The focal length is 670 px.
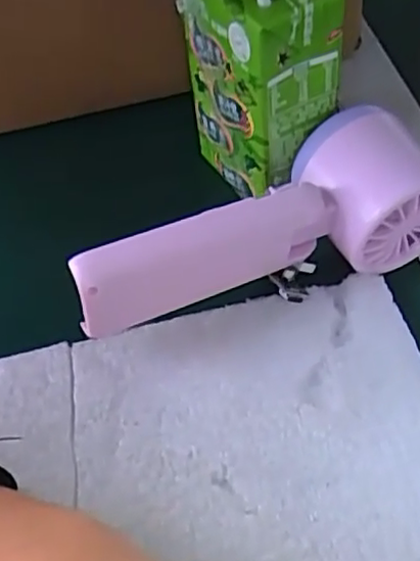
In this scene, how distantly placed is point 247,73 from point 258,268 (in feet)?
0.26

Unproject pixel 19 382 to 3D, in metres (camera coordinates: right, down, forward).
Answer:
(-0.080, 0.043, 0.282)

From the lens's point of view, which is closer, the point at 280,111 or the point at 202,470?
the point at 202,470

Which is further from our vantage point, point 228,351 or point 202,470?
point 228,351

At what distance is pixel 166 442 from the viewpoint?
10.14 inches

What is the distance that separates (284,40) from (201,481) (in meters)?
0.17

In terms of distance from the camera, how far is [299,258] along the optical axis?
11.48 inches

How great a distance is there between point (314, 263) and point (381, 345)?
51 mm

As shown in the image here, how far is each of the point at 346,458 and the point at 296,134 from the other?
0.14 meters

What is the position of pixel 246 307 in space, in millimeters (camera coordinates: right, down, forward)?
(16, 12, 296)

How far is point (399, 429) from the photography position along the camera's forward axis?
0.825 feet

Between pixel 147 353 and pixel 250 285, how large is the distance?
0.175 ft

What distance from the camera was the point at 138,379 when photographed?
0.914ft

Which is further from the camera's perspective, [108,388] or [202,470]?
[108,388]

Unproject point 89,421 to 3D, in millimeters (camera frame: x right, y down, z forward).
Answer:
(-48, 56, 267)

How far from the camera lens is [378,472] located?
24.3 cm

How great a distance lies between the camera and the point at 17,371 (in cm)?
28.7

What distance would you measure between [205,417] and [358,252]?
0.316 feet

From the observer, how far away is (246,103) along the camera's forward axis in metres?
0.28

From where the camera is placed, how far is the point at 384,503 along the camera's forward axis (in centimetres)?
23.6

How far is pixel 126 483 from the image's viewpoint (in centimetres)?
24.9
